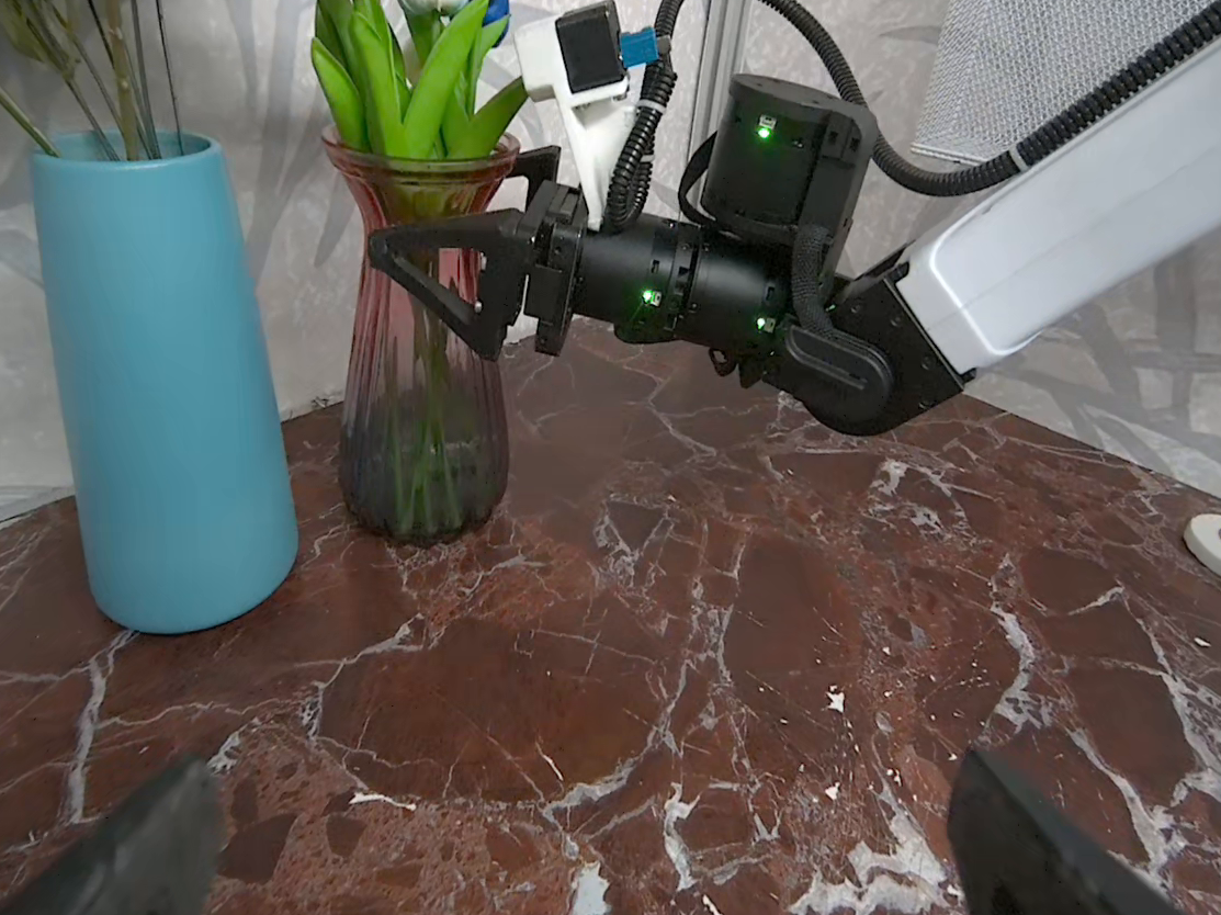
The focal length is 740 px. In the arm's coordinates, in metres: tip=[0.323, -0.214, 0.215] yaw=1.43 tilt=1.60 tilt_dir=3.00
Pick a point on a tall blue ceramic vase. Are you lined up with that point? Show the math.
Tall blue ceramic vase: at (161, 387)
Going straight down, the gripper lands: below the image
Gap right in the image ≈ -0.173 m
Gap up in the image ≈ 0.222 m
Image right, in the arm's axes = (cos(yaw), sin(yaw)) = (cos(1.43), sin(1.43)) = (0.140, 0.990)
Image up, in the arm's axes = (-sin(yaw), cos(yaw)) = (-0.990, 0.140)
Move = gap right × image right + gap up × image up = -0.173 × (0.140, 0.990) + 0.222 × (-0.990, 0.140) = (-0.244, -0.140) m
Target = tip + move = (0.323, -0.214) + (-0.244, -0.140) = (0.079, -0.354) m
Distance to move = √((-0.244)² + (-0.140)²) = 0.281 m
Lined up (within 0.02 m)? 0.281 ≥ 0.02, so no
